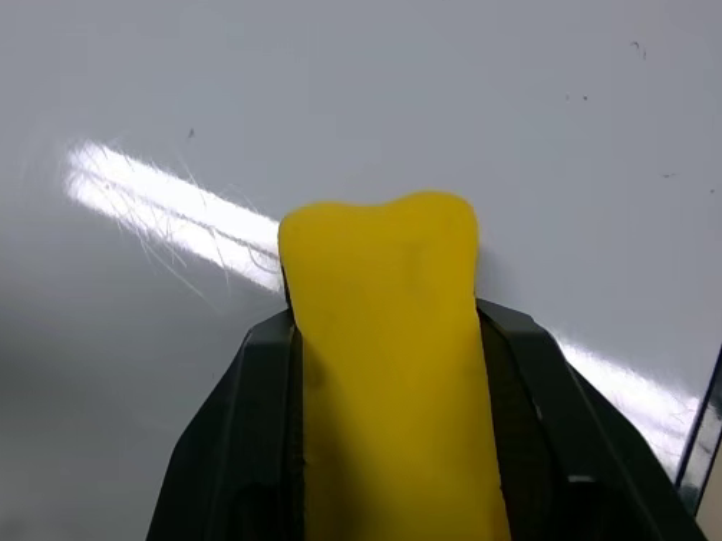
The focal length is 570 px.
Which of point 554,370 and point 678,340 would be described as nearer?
point 554,370

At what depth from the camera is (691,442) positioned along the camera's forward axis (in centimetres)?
10.4

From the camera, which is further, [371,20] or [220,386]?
[371,20]

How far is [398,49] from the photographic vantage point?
12.4 cm

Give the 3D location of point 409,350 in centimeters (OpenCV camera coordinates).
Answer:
(0.8, 1.3, 9.0)

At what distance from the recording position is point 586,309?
110mm

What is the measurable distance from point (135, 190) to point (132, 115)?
0.056 ft

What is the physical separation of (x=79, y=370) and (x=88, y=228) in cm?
2.9

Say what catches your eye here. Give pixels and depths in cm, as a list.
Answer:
- yellow eraser (395, 378): 8.8 cm

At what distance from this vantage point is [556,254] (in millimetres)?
113

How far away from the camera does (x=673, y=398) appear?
105mm

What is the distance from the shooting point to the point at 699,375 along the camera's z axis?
0.106m

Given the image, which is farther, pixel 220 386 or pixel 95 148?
pixel 95 148

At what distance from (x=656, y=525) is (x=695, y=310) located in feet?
0.203

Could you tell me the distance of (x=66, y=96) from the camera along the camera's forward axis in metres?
0.120

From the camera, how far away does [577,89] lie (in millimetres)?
122

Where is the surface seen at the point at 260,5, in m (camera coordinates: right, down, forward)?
(-0.023, -0.060, 0.126)
